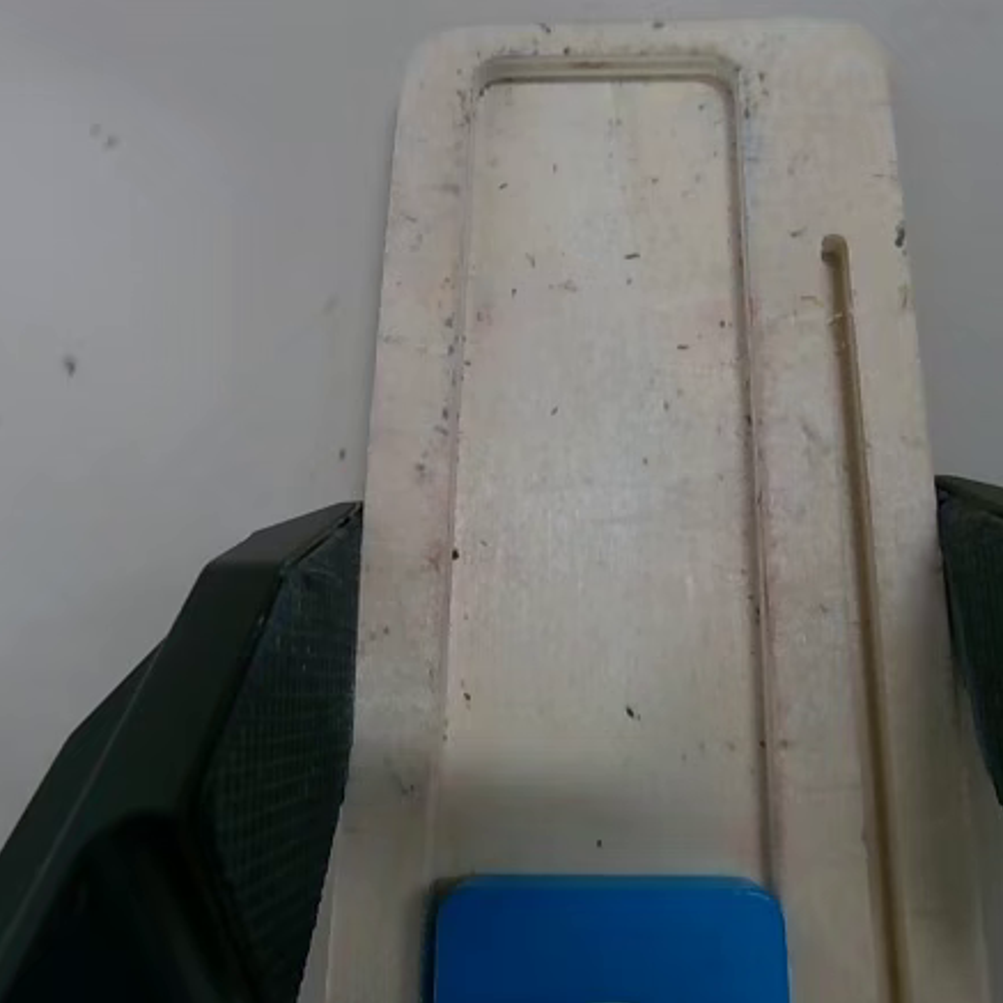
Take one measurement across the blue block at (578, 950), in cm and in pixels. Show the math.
Physical size ≈ 3.2 cm
Opposite edges: (434, 950), (786, 950)
Apparent size = 786 - 434 = 352 px
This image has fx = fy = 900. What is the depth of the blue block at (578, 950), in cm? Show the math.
Depth = focal length × physical size / apparent size = 900 × 3.2 / 352 = 8.2 cm
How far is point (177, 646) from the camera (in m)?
0.068
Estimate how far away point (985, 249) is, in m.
0.103
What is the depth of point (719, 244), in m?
0.109
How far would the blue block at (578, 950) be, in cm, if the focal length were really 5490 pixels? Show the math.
Depth = focal length × physical size / apparent size = 5490 × 3.2 / 352 = 49.9 cm
